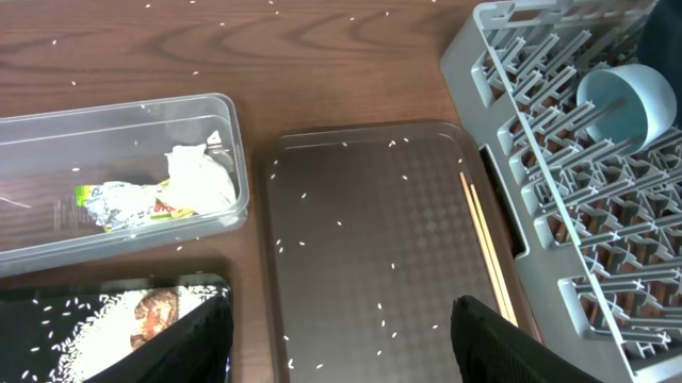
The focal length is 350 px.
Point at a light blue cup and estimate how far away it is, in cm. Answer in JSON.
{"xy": [629, 89], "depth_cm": 40.6}
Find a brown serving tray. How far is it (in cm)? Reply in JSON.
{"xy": [375, 256], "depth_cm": 41.7}
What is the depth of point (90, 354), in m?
0.343
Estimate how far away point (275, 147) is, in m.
0.444
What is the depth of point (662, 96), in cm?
40.1
